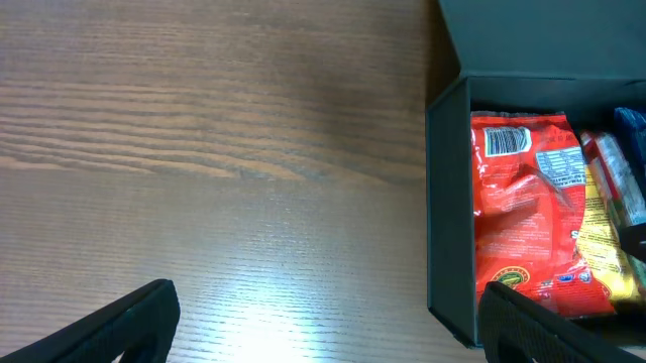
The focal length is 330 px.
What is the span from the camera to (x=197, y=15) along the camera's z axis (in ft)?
1.000

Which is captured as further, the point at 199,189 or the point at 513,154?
the point at 199,189

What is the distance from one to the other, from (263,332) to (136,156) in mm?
193

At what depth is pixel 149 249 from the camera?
0.288 meters

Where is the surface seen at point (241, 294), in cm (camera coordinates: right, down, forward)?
(-7.3, 9.8, 28.6)

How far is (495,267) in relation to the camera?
230mm

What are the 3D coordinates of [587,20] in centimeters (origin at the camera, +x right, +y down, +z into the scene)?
(20.3, -12.6, 25.1)

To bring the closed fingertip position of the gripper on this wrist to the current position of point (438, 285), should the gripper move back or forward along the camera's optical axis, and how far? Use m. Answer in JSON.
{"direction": "forward", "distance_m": 0.167}

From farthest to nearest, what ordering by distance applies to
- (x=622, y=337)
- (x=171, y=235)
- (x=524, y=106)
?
(x=171, y=235) > (x=524, y=106) > (x=622, y=337)

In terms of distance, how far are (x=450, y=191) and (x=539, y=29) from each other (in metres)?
0.140

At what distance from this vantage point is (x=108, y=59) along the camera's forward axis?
300mm

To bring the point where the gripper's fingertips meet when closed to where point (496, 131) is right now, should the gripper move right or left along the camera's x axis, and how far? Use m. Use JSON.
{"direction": "right", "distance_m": 0.123}

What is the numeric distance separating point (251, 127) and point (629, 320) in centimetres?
33.5

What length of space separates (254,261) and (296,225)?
4.8 centimetres

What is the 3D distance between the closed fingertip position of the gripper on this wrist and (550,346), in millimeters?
55

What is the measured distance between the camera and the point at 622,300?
0.803 feet

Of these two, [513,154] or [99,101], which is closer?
[513,154]

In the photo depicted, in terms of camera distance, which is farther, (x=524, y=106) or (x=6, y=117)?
(x=6, y=117)

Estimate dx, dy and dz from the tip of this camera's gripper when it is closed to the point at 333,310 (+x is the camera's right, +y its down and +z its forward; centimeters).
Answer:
(0.8, 7.7, 19.0)

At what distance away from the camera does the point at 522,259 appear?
0.227m

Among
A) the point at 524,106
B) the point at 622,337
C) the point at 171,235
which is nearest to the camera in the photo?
the point at 622,337

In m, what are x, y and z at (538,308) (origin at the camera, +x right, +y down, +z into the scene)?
(0.049, 0.029, 0.075)

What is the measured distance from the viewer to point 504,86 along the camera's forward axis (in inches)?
9.24

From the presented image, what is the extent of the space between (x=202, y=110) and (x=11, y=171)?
0.587ft

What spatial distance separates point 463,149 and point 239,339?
0.238 m

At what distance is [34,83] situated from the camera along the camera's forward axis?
298 millimetres

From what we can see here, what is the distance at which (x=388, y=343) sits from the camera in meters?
0.284
